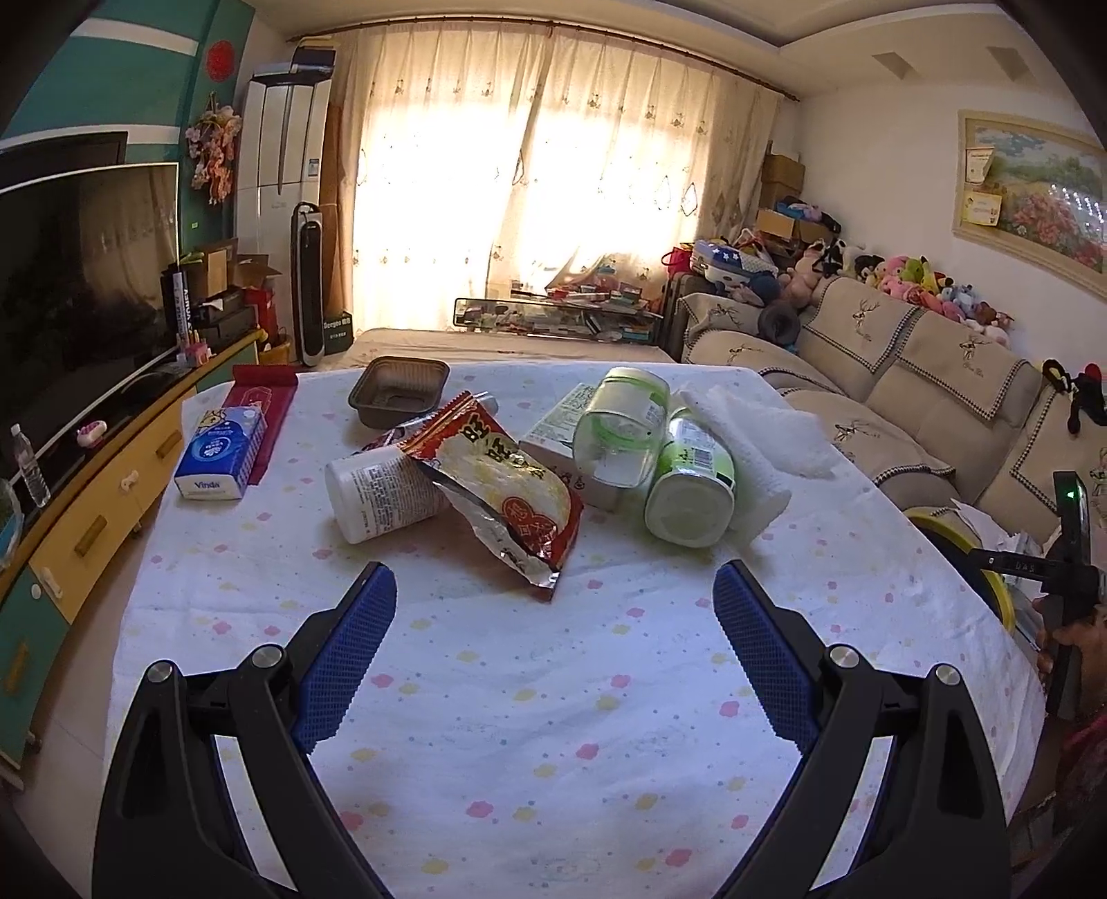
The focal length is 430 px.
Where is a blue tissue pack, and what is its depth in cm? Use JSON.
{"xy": [213, 469], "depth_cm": 21.5}
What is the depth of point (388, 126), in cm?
195.9
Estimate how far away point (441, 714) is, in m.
0.147
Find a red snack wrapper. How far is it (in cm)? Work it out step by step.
Position in the image: (520, 510)
Opposite edges: (428, 422), (566, 554)
Span in pixels = √((566 − 428)² + (554 − 422)²) = 191 px
Physical span ≈ 10.7 cm
Depth = focal length × physical span / span in pixels = 430 × 10.7 / 191 = 24.1 cm
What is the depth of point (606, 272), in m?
2.691
